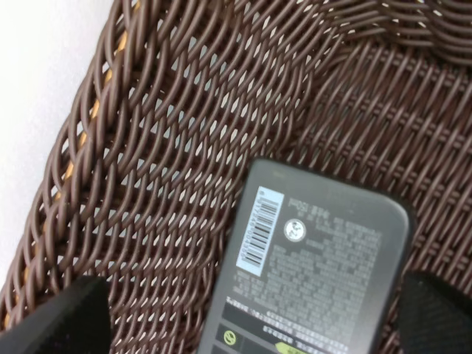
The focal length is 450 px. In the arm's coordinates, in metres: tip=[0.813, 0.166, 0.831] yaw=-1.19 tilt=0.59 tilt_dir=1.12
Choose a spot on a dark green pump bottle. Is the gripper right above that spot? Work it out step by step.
Dark green pump bottle: at (317, 258)
Where the gripper would land: (298, 264)
Error right in the image ≈ 0.007 m
Error up in the image ≈ 0.002 m
Image right, in the arm's axes = (cos(yaw), sin(yaw)) = (cos(-1.19), sin(-1.19)) = (0.372, -0.928)
Image up, in the arm's axes = (-sin(yaw), cos(yaw)) = (0.928, 0.372)
Move = error right * image right + error up * image up = 0.007 * (0.372, -0.928) + 0.002 * (0.928, 0.372) = (0.004, -0.006) m
Goal = tip + move = (0.813, 0.166) + (0.004, -0.006) = (0.817, 0.160) m
Distance to move = sqrt(0.004^2 + (-0.006)^2) = 0.007 m
Lined up (within 0.02 m)? 0.007 < 0.02, so yes
